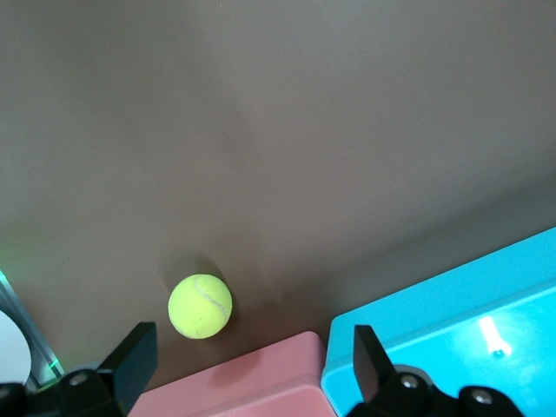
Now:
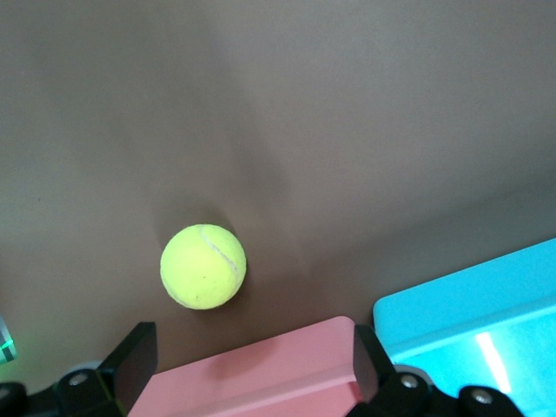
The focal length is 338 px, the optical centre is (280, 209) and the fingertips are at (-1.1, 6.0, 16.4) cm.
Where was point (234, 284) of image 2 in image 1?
[224, 319]
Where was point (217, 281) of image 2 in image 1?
[210, 321]
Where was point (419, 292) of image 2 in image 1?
[370, 308]
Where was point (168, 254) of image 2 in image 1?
[172, 302]
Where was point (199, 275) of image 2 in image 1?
[197, 318]
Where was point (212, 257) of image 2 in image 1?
[205, 304]
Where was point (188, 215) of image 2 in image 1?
[185, 265]
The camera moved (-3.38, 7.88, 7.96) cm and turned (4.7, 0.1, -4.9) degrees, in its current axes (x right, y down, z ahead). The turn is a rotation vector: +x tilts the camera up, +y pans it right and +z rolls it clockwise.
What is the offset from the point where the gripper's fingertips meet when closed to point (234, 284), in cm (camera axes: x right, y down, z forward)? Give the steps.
Match in image 1: (224, 319)
Lens distortion: small
Corrected for the turn = (224, 319) rotated by (-4.7, -0.1, 4.9) degrees = (211, 345)
Parallax in y = 345 - 284 = 61 px
Pixels from centre = 345 - 209 = 136 px
Depth = (focal length * move down - pixels from centre * move ahead) / parallax = (338 * 7.88 - 136 * 7.96) / 61 = (2663.44 - 1082.56) / 61 = 1580.88 / 61 = 25.9 cm
Right of the camera = (x - centre x) * depth / focal length = (234 - 280) * 25.9 / 338 = -3.5 cm
Down from the camera = (y - centre y) * depth / focal length = (284 - 209) * 25.9 / 338 = 5.7 cm
Offset = (right, down, depth) - fingertips = (-3.5, 5.7, 25.9) - (-1.1, 6.0, 16.4) = (-2.4, -0.3, 9.5) cm
Between the fingers? no
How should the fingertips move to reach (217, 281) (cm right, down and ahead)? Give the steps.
Match in image 1: (210, 321)
Lens distortion: small
Corrected for the turn = (210, 321) rotated by (-4.7, -0.1, 4.9) degrees = (196, 346)
Parallax in y = 346 - 281 = 65 px
Pixels from centre = 346 - 209 = 137 px
Depth = (focal length * move down - pixels from centre * move ahead) / parallax = (338 * 7.88 - 137 * 7.96) / 65 = (2663.44 - 1090.52) / 65 = 1572.92 / 65 = 24.2 cm
Right of the camera = (x - centre x) * depth / focal length = (217 - 280) * 24.2 / 338 = -4.5 cm
Down from the camera = (y - centre y) * depth / focal length = (281 - 209) * 24.2 / 338 = 5.2 cm
Offset = (right, down, depth) - fingertips = (-4.5, 5.2, 24.2) - (-1.1, 6.0, 16.4) = (-3.4, -0.8, 7.8) cm
Between the fingers? no
